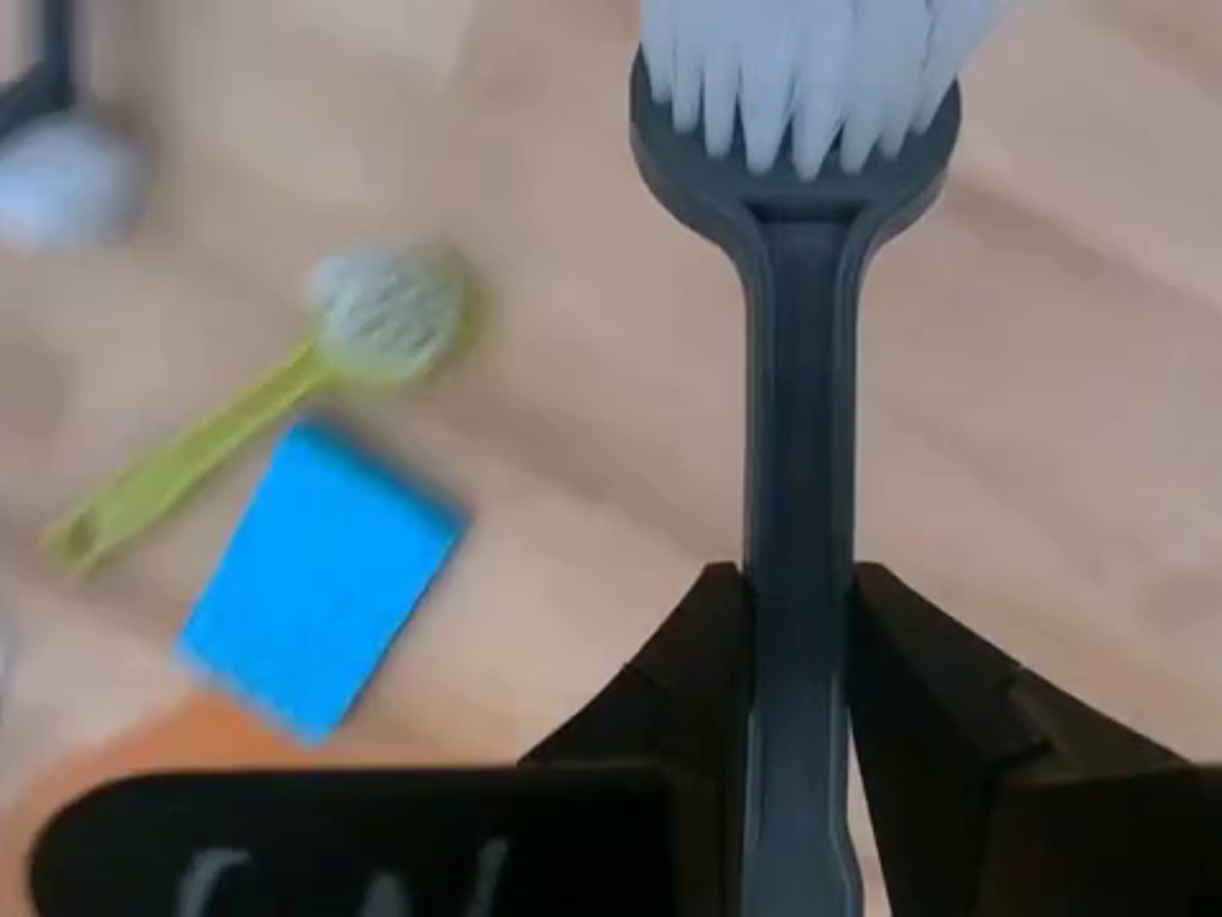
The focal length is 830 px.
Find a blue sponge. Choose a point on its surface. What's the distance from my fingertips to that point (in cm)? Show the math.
Where the fingertips would meet: pixel (803, 610), depth ≈ 11.0 cm
Blue sponge: pixel (344, 538), depth ≈ 26.6 cm
Ahead = object depth − fingertip depth = 26.6 − 11.0 = 15.6 cm
Right of the fingertips ≈ -13.4 cm
Down from the fingertips ≈ 0.5 cm
Total distance = √(ahead² + right² + down²) = √(15.6² + (-13.4)² + 0.5²) = 20.6 cm
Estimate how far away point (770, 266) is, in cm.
9.3
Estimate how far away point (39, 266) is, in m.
0.269
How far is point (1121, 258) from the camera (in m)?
0.225
